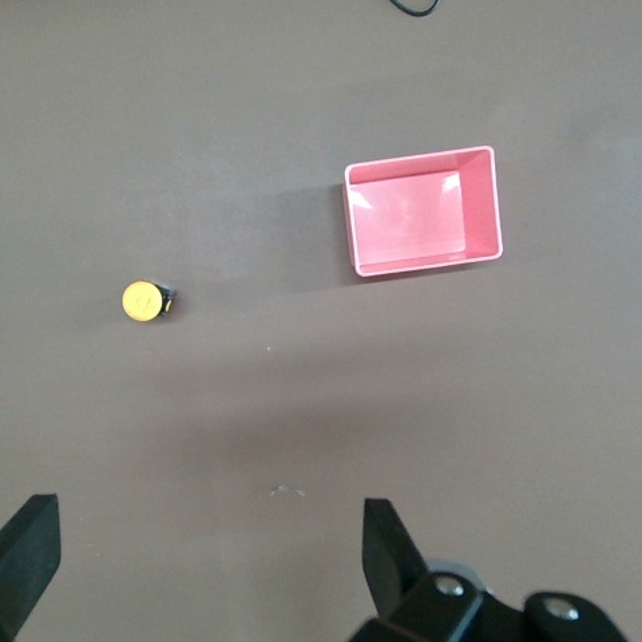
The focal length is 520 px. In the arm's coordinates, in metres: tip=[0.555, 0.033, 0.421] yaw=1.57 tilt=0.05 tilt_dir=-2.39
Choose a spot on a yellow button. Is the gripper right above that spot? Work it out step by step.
Yellow button: pixel (142, 297)
Where the gripper would land: (251, 346)
Offset right in the picture ≈ -0.102 m
Offset up in the picture ≈ 0.060 m
Picture right, in the arm's axes = (cos(yaw), sin(yaw)) = (cos(1.57), sin(1.57)) = (0.001, 1.000)
Picture up, in the arm's axes = (-sin(yaw), cos(yaw)) = (-1.000, 0.001)
Move = offset right × picture right + offset up × picture up = -0.102 × (0.001, 1.000) + 0.060 × (-1.000, 0.001) = (-0.060, -0.102) m
Goal = tip + move = (0.555, 0.033) + (-0.060, -0.102) = (0.495, -0.069) m
Distance to move = √((-0.060)² + (-0.102)²) = 0.118 m
Lined up (within 0.02 m)? 0.118 ≥ 0.02, so no
